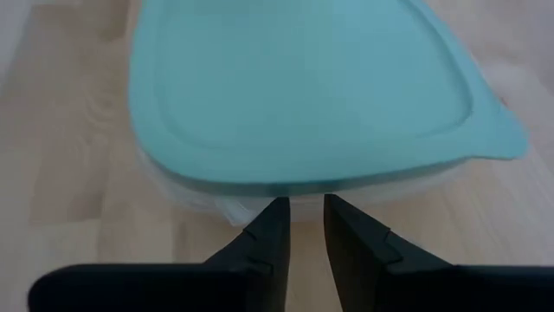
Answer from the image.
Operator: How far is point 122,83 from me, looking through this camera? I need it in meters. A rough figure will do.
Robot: Relative to the camera, point 122,83 sits at a depth of 0.23 m.
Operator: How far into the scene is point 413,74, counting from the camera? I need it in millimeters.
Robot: In this image, the depth of point 413,74 is roughly 138 mm.
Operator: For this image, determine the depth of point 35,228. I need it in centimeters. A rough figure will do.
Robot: In camera coordinates, point 35,228 has a depth of 17 cm.
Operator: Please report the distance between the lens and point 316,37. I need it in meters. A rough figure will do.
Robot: In this image, the depth of point 316,37 is roughly 0.15 m.
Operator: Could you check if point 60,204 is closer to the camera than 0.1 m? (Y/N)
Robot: N.
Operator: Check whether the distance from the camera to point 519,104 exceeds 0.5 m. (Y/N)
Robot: N.
